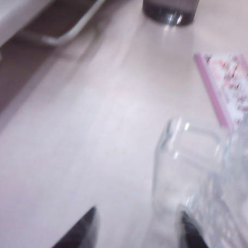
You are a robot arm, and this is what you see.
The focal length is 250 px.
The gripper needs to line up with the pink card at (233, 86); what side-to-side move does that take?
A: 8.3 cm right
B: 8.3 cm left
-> A
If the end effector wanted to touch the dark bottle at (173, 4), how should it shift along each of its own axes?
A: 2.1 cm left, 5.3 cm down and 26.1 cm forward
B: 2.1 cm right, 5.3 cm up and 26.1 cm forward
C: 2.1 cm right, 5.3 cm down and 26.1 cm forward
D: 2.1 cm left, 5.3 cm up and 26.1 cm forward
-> B
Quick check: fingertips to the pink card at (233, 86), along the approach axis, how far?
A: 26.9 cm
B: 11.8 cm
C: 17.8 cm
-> C
